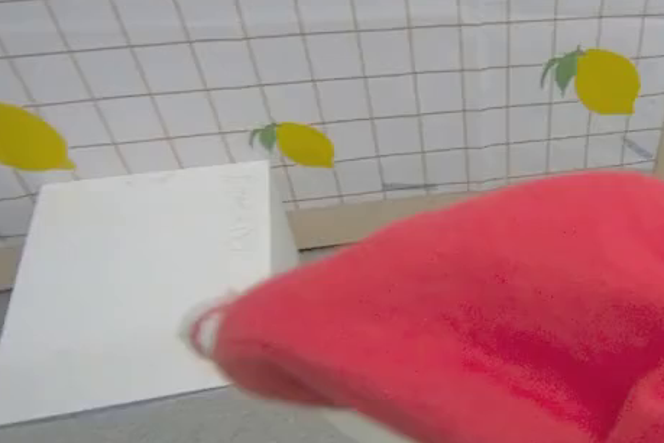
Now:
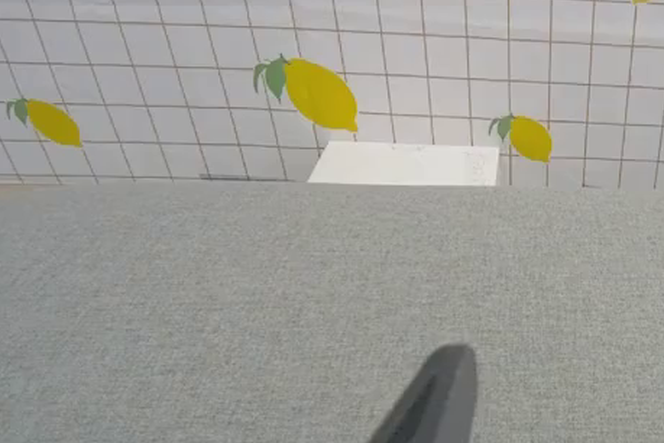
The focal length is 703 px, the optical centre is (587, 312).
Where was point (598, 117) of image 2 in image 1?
[384, 111]
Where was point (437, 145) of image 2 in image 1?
[186, 169]
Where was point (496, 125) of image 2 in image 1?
[258, 136]
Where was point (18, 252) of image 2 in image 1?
out of view
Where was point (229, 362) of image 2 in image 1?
out of view
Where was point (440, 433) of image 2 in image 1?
moved
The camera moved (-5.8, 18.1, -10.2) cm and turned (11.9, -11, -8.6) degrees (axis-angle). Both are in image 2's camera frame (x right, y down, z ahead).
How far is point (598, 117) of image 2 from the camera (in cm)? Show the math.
Same point in image 1: (384, 111)
Lens distortion: small
Corrected for the turn = (384, 111) rotated by (-11.9, 11, 8.6) degrees = (548, 250)
Shift in y = 250 - 117 = 133 px
Pixels from centre = 250 - 312 = -62 px
Depth = (focal length * move down - pixels from centre * move ahead) / shift = (703 * 18.1 - (-62) * (-10.2)) / 133 = (12724.3 - 632.4) / 133 = 12091.9 / 133 = 90.9 cm
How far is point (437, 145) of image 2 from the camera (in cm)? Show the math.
Same point in image 1: (186, 169)
Lens distortion: small
Corrected for the turn = (186, 169) rotated by (-11.9, 11, 8.6) degrees = (369, 280)
Shift in y = 280 - 145 = 135 px
Pixels from centre = 280 - 312 = -32 px
Depth = (focal length * move down - pixels from centre * move ahead) / shift = (703 * 18.1 - (-32) * (-10.2)) / 135 = (12724.3 - 326.4) / 135 = 12397.9 / 135 = 91.8 cm
